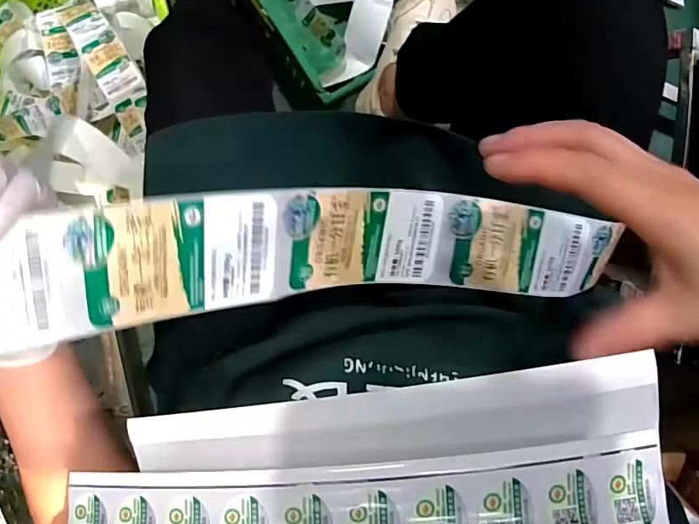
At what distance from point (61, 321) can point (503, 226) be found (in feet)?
0.91

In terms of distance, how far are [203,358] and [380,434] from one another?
23.4 cm

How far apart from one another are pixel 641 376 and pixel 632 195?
0.07 metres

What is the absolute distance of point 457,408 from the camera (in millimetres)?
171

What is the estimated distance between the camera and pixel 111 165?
76.4 centimetres

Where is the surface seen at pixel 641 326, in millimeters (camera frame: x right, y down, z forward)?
(129, 23, 204)

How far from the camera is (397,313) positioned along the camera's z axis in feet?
1.18

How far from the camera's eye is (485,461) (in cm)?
15.1

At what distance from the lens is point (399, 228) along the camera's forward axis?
33.2 cm

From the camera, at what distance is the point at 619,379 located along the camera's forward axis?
15.6 cm

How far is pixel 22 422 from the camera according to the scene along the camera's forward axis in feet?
0.85

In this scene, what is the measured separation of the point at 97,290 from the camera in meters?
0.23

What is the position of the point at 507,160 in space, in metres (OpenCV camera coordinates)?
(0.067, -0.044, 0.212)

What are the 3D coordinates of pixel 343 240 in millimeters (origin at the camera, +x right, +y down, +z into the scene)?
(-3, -13, 317)

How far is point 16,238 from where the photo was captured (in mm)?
200
